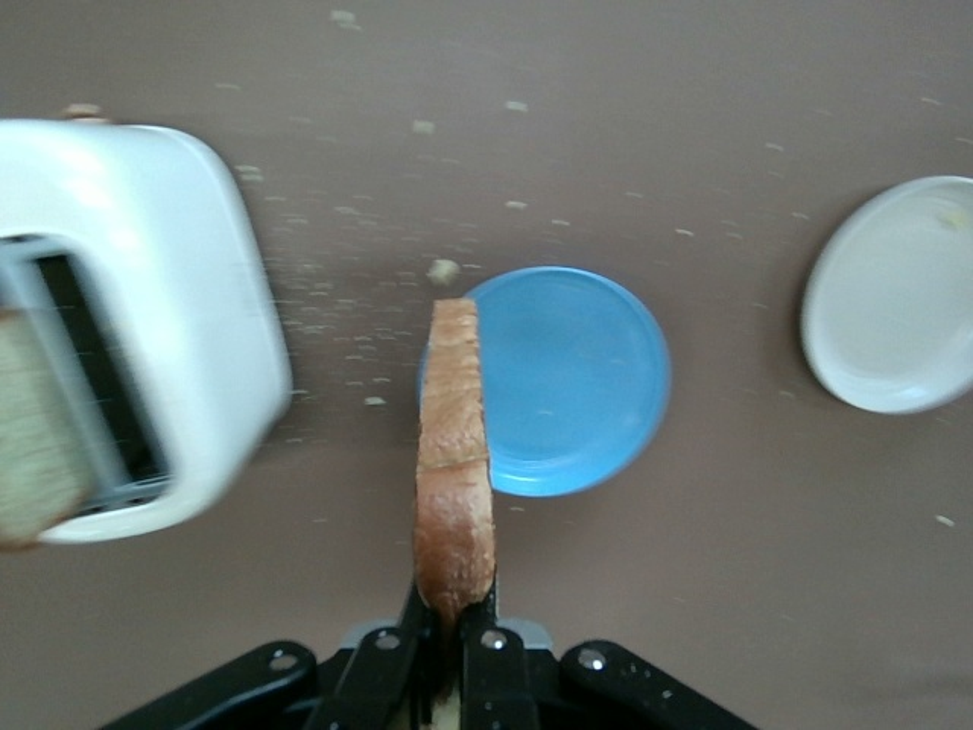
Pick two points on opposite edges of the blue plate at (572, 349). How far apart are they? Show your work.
Actual size ≈ 19.0 cm
Edge pixels: (560, 268), (589, 487)
Size in the image = √((589 − 560)² + (487 − 268)²) = 221 px
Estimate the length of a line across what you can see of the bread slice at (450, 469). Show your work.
Actual size ≈ 1.6 cm
Edge pixels: (417, 469), (488, 469)
Size in the image = 488 − 417 = 71 px
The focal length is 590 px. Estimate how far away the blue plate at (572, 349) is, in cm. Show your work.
Distance = focal length × actual size / size in the image = 590 × 19.0 / 221 = 50.7 cm
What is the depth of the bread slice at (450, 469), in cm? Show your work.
Distance = focal length × actual size / size in the image = 590 × 1.6 / 71 = 13.3 cm
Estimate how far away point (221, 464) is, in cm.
33.5
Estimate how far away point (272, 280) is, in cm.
45.0
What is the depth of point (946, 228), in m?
0.476
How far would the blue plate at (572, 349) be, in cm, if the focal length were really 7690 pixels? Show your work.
Distance = focal length × actual size / size in the image = 7690 × 19.0 / 221 = 661.1 cm
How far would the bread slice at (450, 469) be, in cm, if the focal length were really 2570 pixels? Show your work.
Distance = focal length × actual size / size in the image = 2570 × 1.6 / 71 = 57.9 cm
